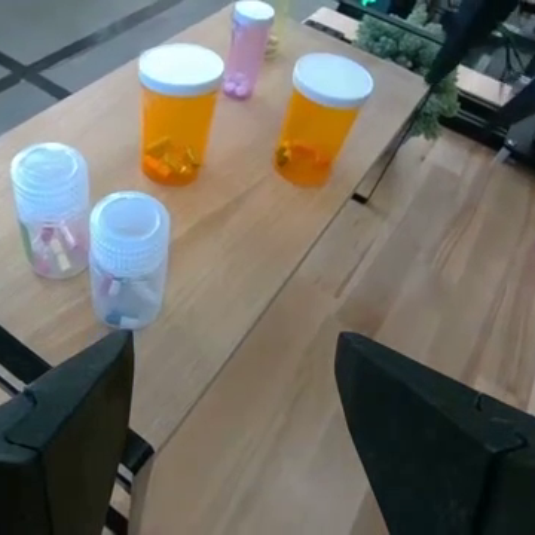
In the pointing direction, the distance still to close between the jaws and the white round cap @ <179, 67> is 0.175 m.
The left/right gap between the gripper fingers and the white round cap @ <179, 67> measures 0.022 m left.
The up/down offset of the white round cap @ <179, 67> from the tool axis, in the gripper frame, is 0.070 m up.
